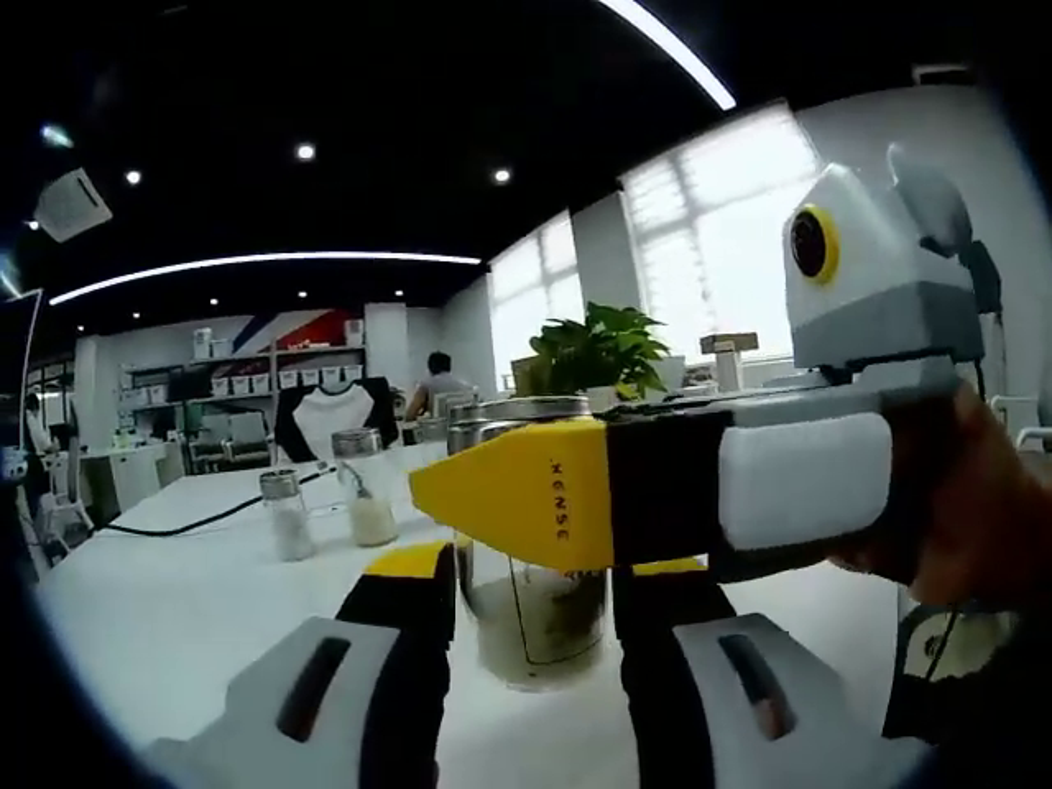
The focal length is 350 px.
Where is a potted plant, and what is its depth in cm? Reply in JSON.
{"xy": [609, 352], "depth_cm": 85.7}
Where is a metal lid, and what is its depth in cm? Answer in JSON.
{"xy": [359, 442], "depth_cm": 30.8}
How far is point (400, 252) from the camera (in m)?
3.369
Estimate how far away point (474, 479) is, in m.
0.063
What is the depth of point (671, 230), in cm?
227.6
